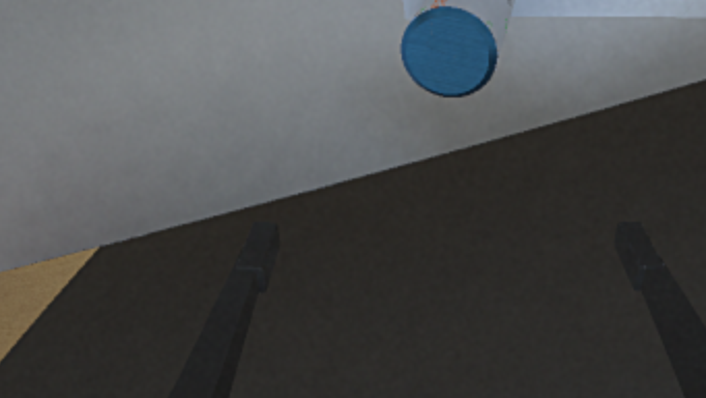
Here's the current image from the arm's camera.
Prompt: Check if the point at (249,73) is closer to camera than the can located at (460,25).
Response: no

Prompt: Looking at this photo, is the point at (48,338) farther from the camera than the point at (388,67)?
Response: yes

Prompt: Distance from camera: which is greater, the point at (266,349) or the point at (442,388)?
Response: the point at (266,349)

